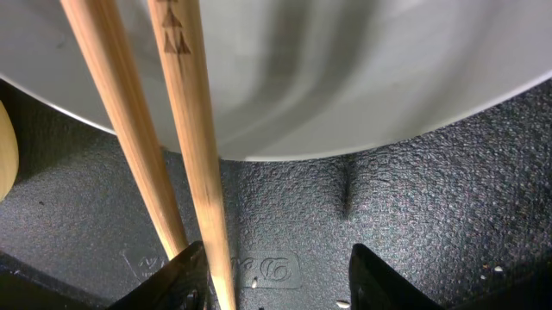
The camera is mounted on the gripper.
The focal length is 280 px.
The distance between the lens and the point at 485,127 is 0.08 m.
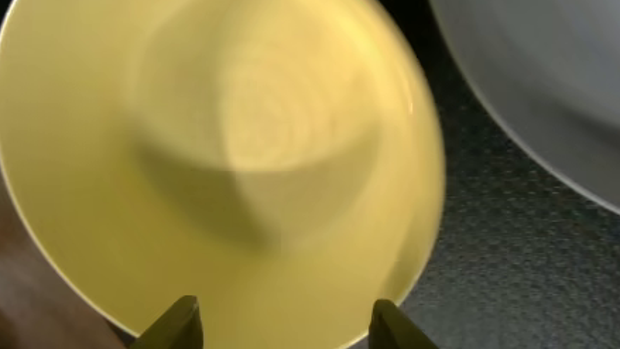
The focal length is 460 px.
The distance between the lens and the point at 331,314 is 0.13 m.
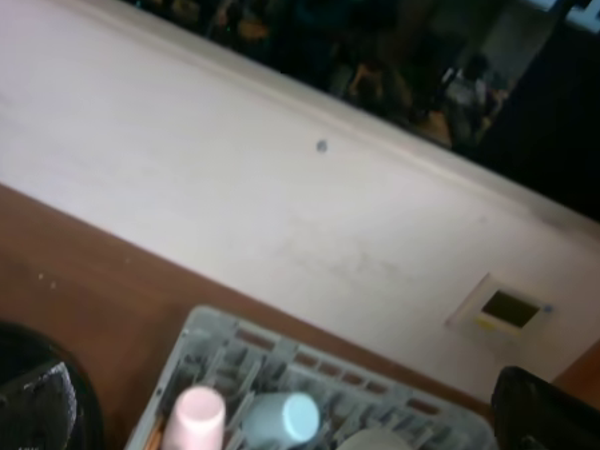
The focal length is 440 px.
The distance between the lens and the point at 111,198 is 0.78 m.
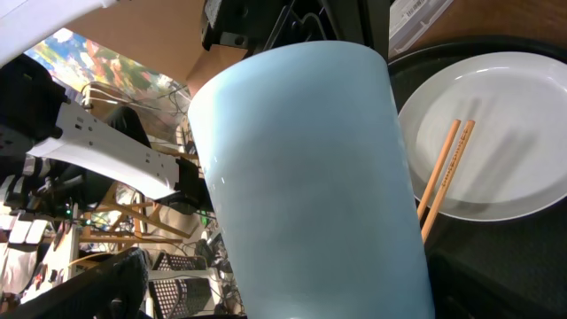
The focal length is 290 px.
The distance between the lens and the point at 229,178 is 0.08 m.
